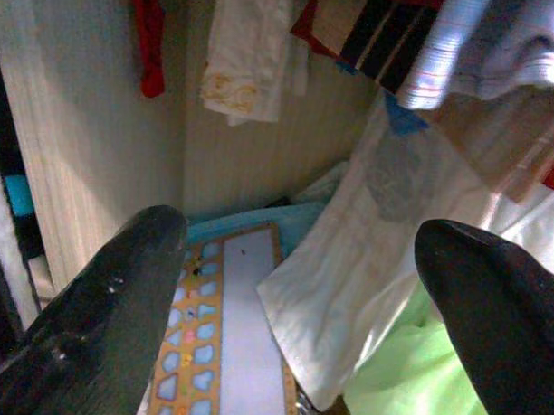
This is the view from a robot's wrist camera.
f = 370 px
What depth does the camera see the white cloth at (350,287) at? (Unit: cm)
49.1
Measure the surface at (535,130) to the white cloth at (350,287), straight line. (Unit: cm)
33.5
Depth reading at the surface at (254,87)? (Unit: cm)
41.3
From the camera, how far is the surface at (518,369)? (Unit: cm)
6.4
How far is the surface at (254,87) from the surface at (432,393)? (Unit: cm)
36.6
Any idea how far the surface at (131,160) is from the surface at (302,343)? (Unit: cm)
33.0
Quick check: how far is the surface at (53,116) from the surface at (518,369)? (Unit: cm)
32.0
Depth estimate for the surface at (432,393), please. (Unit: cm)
35.6
